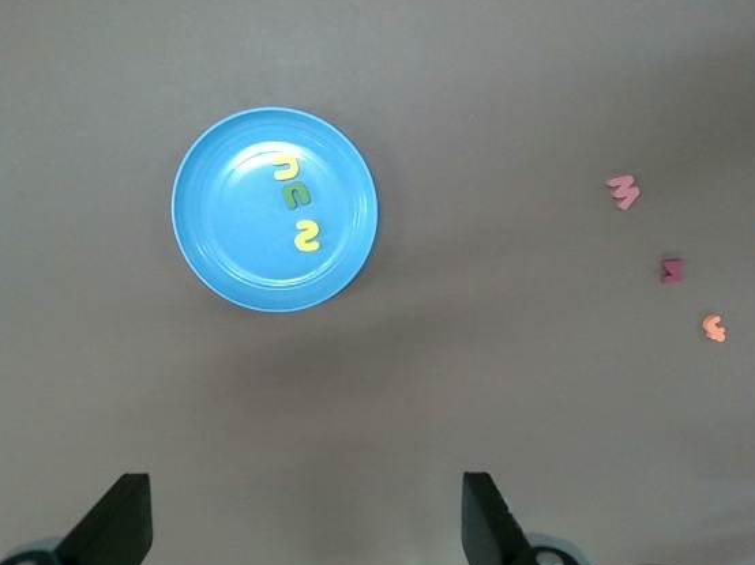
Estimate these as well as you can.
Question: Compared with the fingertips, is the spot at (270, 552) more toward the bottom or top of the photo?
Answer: Bottom

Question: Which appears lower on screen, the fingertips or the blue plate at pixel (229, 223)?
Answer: The fingertips

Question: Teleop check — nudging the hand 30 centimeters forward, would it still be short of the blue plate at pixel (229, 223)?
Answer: Yes

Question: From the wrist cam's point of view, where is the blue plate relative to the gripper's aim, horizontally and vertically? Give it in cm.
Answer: Left: 10.2 centimeters, up: 9.0 centimeters

